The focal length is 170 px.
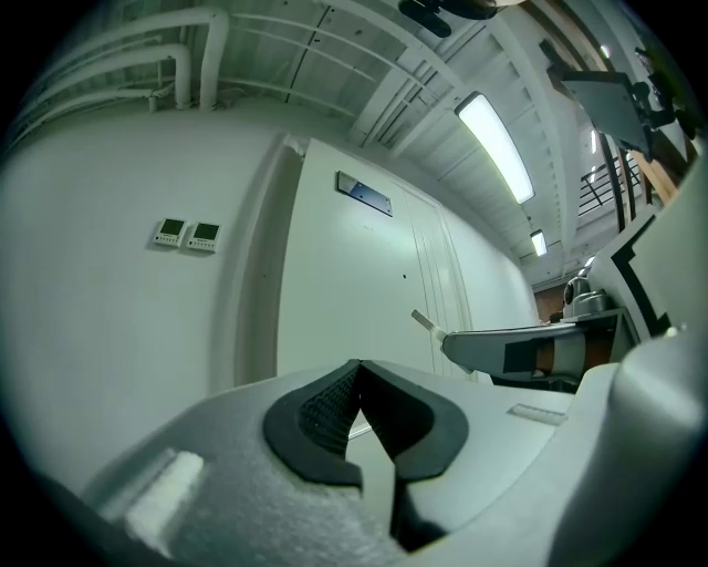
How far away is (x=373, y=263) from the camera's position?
53.1 centimetres

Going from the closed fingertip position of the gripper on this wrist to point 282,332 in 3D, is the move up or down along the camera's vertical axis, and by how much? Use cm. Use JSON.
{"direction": "down", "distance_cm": 5.6}

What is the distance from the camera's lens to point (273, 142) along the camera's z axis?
0.551 m

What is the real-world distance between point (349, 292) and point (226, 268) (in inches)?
13.01

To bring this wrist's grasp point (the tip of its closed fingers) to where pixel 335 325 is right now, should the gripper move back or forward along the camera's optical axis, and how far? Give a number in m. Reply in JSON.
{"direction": "forward", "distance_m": 0.286}

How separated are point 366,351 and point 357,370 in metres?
0.356

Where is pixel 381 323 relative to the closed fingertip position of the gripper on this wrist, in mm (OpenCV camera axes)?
(66, 76, 369)

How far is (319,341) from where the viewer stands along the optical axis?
0.360m

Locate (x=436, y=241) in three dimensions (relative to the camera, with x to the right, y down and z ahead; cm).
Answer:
(44.5, -21.1, 85.7)

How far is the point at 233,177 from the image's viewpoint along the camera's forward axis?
43.2 centimetres

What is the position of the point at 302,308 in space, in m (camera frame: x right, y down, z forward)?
(-0.119, 0.063, 0.361)

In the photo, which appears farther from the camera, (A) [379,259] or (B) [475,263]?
(B) [475,263]

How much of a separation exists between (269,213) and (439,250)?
0.826 meters

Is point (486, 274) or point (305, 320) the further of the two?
point (486, 274)

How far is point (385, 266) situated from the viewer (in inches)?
22.09

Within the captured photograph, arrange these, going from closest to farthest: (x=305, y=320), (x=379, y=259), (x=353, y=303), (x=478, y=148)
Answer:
(x=305, y=320) → (x=353, y=303) → (x=379, y=259) → (x=478, y=148)

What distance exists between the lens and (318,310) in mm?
381

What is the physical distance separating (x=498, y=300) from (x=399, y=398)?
5.417ft

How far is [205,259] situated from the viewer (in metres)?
0.342

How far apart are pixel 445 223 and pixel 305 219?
96.3 cm

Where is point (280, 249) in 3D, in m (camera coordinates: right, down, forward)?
(-0.193, -0.078, 0.402)

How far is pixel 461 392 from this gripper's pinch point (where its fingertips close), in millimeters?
66

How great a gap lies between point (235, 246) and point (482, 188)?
84.30 inches

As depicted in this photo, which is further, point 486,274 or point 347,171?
point 486,274

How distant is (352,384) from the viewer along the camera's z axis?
89mm

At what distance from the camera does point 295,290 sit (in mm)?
364

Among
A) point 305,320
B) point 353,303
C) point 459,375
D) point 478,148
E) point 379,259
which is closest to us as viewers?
point 305,320
